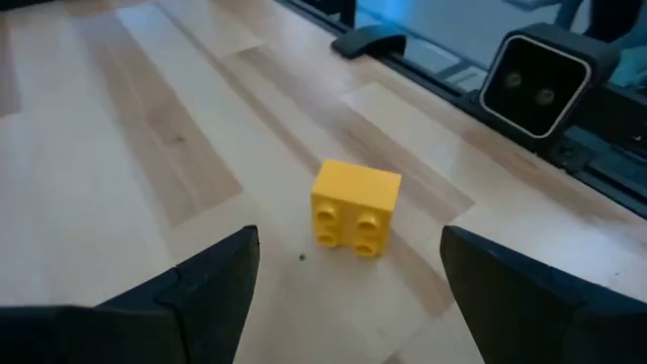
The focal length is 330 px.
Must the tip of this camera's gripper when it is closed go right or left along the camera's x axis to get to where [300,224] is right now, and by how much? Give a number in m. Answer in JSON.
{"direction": "left", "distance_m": 0.022}

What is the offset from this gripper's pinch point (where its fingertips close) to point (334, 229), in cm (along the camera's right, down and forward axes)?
(-0.7, -0.1, 2.6)

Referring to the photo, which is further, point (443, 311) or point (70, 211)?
point (70, 211)

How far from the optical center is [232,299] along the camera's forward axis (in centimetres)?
8.2

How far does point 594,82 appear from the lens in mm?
143

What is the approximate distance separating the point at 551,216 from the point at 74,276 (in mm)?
216

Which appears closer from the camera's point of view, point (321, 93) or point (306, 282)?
point (306, 282)

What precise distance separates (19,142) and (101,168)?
6.7cm

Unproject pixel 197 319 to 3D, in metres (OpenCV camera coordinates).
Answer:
(-0.025, 0.027, 0.065)

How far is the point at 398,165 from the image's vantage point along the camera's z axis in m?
0.177

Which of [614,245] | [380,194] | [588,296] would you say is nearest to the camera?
[588,296]

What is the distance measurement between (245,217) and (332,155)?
6.0 centimetres

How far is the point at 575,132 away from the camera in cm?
17.6

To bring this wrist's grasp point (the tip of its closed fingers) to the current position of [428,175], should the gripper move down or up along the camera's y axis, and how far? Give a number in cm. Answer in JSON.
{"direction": "up", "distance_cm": 2.4}

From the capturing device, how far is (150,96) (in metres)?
0.228

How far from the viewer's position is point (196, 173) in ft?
0.580

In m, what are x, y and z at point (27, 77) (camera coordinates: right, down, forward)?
(-0.228, -0.083, 0.249)

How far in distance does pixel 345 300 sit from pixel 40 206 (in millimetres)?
160

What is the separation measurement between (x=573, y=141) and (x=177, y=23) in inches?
13.09

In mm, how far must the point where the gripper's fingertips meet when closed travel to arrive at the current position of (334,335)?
38

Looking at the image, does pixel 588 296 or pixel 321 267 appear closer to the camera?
pixel 588 296

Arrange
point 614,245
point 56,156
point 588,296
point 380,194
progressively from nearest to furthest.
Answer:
point 588,296
point 380,194
point 614,245
point 56,156

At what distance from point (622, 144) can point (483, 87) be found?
0.069 metres

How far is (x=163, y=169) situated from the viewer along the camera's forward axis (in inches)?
7.08

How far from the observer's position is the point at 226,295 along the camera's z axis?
0.078 metres

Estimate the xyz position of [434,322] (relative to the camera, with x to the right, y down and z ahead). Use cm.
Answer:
(4.1, 5.1, 12.2)

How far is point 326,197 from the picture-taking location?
0.123 m
